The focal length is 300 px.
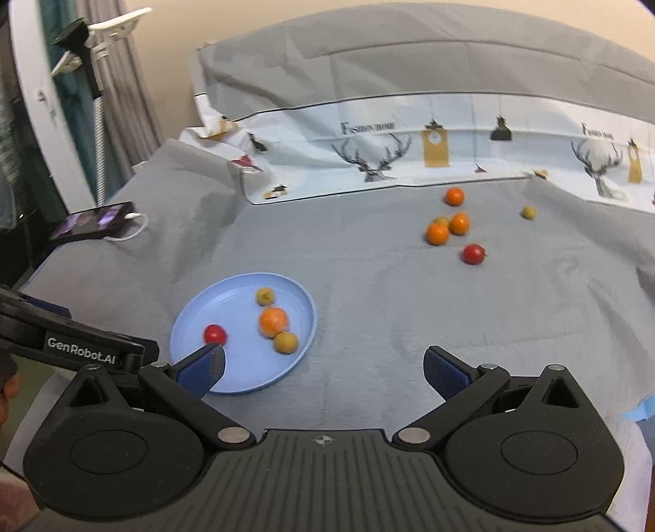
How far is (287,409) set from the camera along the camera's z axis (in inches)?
12.32

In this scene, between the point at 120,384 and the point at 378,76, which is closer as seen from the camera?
the point at 120,384

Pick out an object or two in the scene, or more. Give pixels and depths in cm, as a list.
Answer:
- tomato [474, 254]: 42.9 cm

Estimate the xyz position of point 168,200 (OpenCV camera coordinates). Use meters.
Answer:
(-0.270, -0.129, 0.471)

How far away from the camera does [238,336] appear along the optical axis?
0.391 m

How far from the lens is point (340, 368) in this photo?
345 millimetres

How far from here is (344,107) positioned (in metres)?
0.641

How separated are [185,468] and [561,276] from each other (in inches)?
20.57

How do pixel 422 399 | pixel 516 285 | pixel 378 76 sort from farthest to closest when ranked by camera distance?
pixel 378 76
pixel 516 285
pixel 422 399

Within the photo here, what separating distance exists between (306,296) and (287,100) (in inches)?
20.36

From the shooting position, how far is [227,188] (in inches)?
22.86

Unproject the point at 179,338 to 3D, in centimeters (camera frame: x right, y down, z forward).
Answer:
(-19.6, 8.6, 37.8)

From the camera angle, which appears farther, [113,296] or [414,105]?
[414,105]

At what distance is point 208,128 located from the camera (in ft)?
1.860

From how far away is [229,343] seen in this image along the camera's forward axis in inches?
15.06

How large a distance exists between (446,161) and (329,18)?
457mm

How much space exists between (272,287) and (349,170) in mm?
414

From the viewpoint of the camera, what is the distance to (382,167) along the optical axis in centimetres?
70.5
